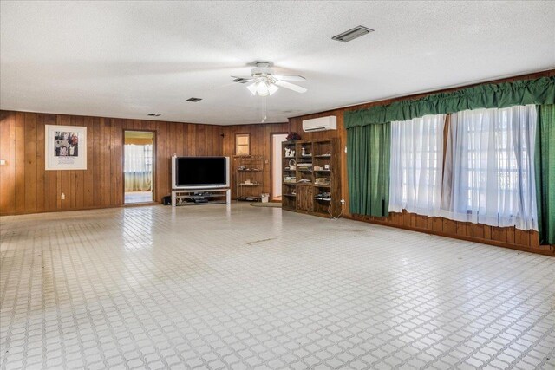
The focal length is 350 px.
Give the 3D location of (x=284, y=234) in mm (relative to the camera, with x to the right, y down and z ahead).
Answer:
(125, 836, 5941)

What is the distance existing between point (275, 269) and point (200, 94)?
3.73 m

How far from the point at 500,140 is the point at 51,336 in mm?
5683

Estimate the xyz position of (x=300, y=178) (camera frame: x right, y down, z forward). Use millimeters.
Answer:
(575, -174, 8789)

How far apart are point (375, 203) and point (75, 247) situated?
17.1 ft

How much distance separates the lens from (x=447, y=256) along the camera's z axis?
4.54 meters

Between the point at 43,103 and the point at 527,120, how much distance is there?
851cm

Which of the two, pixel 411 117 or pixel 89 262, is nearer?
pixel 89 262

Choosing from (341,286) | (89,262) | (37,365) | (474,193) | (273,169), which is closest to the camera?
(37,365)

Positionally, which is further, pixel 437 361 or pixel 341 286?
pixel 341 286

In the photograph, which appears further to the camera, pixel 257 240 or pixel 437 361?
pixel 257 240

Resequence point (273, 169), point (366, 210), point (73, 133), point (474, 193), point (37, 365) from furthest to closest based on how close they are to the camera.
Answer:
point (273, 169) > point (73, 133) > point (366, 210) > point (474, 193) > point (37, 365)

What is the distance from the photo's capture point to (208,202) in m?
10.5

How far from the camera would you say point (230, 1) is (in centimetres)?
274

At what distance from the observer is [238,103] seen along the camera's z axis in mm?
7297

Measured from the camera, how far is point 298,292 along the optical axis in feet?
10.7

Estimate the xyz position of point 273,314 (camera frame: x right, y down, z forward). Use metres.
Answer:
(-0.03, 1.03, 2.78)

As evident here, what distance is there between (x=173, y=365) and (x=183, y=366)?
6 centimetres

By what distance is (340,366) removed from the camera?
207 cm

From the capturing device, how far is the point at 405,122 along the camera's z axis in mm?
6387

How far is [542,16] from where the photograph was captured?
2.99m

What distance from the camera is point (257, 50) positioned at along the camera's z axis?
3.89 meters

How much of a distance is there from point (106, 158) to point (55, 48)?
19.8 ft
